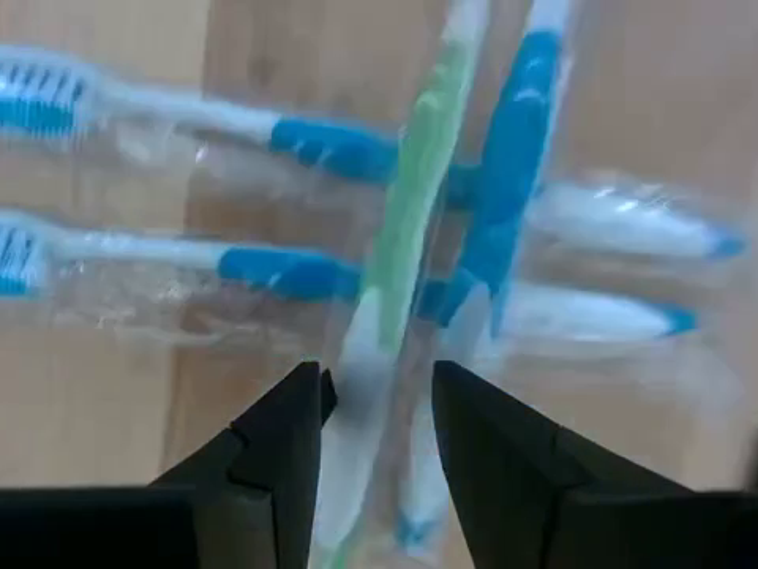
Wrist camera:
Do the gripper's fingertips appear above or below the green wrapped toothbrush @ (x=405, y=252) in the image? below
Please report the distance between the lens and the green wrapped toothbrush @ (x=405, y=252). about 0.11 meters
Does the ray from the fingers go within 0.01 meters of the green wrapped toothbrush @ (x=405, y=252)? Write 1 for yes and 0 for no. 0
